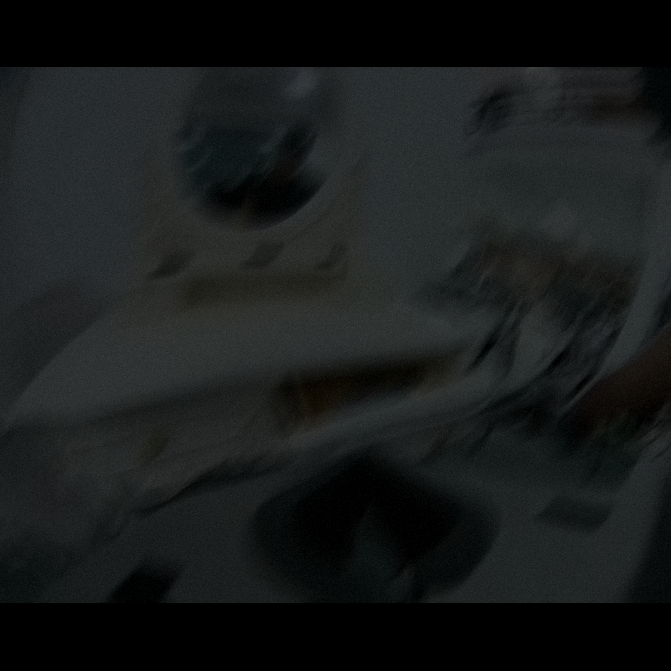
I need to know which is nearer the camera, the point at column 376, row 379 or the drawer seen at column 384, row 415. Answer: The drawer seen at column 384, row 415.
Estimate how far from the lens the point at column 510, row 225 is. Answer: 368.3 centimetres.
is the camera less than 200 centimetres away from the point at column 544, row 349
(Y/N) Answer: N.
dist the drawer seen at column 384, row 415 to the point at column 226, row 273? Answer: 51.6 centimetres.
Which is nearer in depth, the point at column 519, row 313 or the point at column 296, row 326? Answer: The point at column 296, row 326.
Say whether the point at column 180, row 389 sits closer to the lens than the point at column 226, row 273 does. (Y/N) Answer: Y.
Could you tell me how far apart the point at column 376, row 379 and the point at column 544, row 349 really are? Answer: 430.5 centimetres.
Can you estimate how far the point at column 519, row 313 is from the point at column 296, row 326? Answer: 422.6 centimetres.
